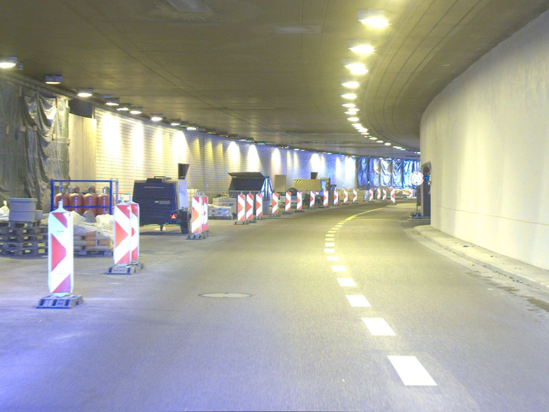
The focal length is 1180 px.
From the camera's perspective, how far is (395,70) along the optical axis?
29941 mm

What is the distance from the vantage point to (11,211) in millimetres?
27550

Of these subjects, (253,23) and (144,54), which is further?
(144,54)

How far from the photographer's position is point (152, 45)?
24937 mm

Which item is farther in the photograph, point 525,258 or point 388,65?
point 388,65

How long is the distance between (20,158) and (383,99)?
46.7ft

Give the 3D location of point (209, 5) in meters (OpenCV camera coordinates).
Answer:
(-1.07, -3.25, 19.17)

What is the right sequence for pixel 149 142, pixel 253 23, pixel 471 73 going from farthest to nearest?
pixel 149 142 > pixel 471 73 > pixel 253 23

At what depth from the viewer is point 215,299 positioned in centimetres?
1565

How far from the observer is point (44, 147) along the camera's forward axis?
108 feet

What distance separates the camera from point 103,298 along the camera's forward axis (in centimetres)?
1525

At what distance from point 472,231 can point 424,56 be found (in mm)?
5874

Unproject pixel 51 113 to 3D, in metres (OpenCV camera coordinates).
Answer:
(-6.41, -2.64, 33.68)

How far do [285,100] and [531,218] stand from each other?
20.7m

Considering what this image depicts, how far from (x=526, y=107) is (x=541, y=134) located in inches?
63.5

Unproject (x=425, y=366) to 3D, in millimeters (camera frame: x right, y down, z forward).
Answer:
(1300, 1371, 10168)

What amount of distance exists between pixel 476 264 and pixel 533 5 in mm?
5937

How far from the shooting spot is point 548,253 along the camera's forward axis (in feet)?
66.8

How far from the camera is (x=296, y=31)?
2230 centimetres

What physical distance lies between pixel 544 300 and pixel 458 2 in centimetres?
516

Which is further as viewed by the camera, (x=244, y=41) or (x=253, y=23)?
(x=244, y=41)

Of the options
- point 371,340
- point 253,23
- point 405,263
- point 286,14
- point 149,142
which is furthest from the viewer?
point 149,142

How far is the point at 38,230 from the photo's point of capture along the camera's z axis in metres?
25.7
